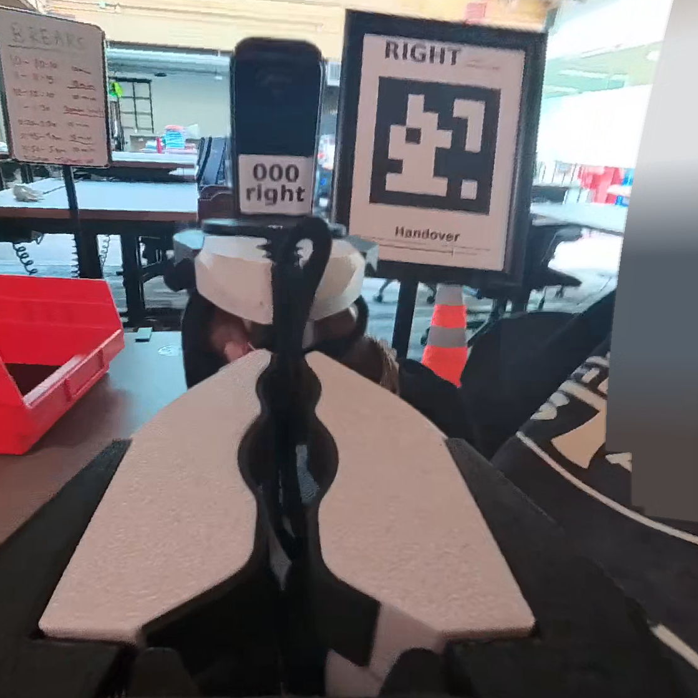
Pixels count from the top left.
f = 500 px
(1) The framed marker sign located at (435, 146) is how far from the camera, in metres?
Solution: 0.655 metres
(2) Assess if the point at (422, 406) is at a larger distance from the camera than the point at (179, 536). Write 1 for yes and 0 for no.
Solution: 1
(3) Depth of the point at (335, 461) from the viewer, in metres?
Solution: 0.090 metres
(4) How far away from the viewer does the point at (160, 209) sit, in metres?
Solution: 1.675 metres
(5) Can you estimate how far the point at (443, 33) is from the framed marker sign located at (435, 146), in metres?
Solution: 0.131 metres
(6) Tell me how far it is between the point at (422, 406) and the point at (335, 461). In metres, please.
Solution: 0.290 metres
